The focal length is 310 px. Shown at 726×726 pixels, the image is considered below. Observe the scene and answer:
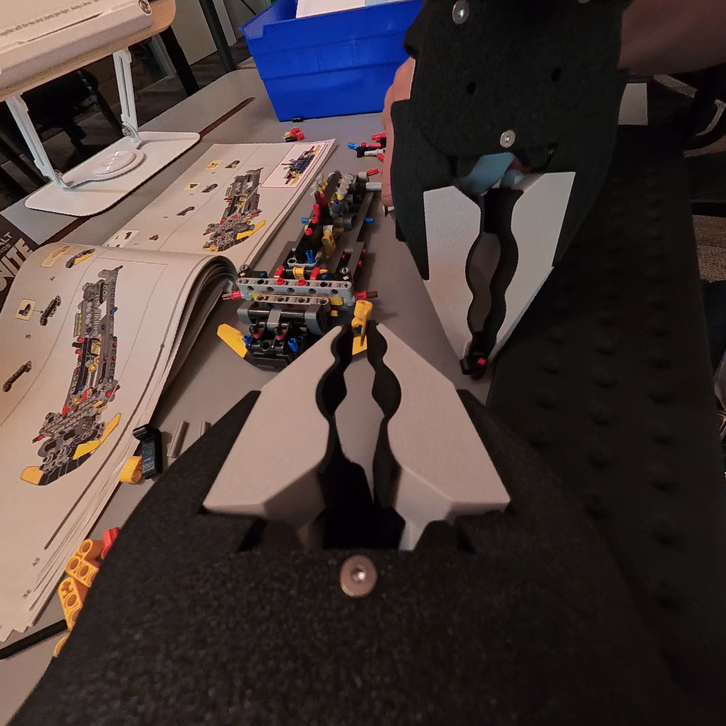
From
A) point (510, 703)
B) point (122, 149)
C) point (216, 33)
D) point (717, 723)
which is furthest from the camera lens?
point (216, 33)

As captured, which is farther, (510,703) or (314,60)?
(314,60)

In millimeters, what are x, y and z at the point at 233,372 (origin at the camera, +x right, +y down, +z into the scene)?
(-94, 7, 220)

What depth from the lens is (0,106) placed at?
1.290 m

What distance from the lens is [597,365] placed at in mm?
163

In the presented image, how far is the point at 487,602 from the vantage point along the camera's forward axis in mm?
47

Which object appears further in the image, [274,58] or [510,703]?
[274,58]

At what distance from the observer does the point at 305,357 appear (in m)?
0.110

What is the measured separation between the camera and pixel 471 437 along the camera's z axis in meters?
0.080

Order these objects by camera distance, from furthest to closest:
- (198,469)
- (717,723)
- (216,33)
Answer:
1. (216,33)
2. (717,723)
3. (198,469)

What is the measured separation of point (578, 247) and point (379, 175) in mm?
227

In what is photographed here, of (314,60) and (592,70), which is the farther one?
(314,60)

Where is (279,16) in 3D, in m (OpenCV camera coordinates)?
(-0.126, -0.521, 0.461)

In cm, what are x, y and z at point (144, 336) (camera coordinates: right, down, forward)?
(-15.9, -1.9, 22.2)

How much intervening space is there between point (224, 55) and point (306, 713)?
971 mm

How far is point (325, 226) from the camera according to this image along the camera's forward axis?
250mm

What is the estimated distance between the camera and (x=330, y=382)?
10.1 centimetres

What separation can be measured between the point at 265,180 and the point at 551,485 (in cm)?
41.7

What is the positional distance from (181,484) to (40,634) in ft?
0.562

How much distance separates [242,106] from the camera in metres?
0.536

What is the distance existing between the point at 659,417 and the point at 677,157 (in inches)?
9.88

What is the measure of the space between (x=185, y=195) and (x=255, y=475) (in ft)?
1.407

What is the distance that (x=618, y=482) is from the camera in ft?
0.434
